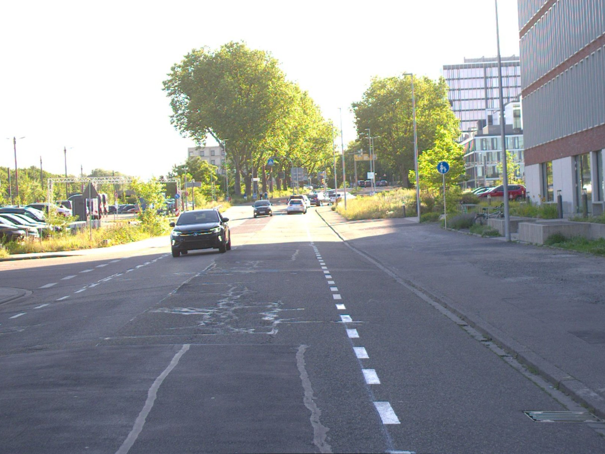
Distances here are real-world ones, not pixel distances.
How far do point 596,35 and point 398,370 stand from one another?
44.6 meters

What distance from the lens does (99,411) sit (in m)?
9.38

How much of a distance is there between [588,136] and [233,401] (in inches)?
1951

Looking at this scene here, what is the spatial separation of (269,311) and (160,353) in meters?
5.61

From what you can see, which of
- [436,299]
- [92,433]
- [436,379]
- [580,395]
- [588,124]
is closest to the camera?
[92,433]

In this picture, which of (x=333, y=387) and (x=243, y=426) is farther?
(x=333, y=387)

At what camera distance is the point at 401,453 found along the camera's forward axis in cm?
787

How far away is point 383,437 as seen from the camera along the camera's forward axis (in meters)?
8.33

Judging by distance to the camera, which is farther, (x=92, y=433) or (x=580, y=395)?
(x=580, y=395)

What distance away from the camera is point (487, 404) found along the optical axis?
31.8 ft

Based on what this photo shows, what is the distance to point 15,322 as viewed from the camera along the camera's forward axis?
63.7ft

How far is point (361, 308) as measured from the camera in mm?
18191

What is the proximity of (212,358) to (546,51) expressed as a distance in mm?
59512

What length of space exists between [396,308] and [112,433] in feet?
32.6

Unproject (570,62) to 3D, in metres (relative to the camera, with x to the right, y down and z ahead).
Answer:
(12.61, -7.69, 60.77)

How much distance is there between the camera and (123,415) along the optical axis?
9189 mm

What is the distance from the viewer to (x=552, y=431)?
28.2 ft

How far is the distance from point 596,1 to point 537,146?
22.0 metres

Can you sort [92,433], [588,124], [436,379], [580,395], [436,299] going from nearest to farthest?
[92,433], [580,395], [436,379], [436,299], [588,124]

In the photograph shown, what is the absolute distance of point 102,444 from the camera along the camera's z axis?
816 centimetres

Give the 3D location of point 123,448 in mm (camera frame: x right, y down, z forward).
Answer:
(-1094, 1343, 7924)

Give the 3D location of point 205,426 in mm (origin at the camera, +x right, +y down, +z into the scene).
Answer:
(-647, 1321, 8674)

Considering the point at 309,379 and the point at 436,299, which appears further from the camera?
the point at 436,299
